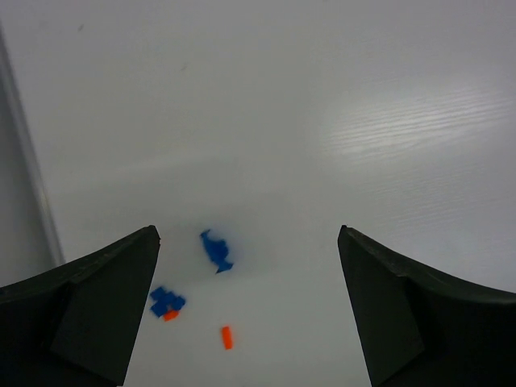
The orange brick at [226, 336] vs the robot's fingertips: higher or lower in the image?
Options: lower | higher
lower
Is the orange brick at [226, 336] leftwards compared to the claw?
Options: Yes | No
Yes
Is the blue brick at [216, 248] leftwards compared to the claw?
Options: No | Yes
Yes
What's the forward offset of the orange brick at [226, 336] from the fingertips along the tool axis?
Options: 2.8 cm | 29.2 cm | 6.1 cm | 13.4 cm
2.8 cm
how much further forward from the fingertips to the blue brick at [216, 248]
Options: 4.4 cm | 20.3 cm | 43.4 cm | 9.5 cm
9.5 cm
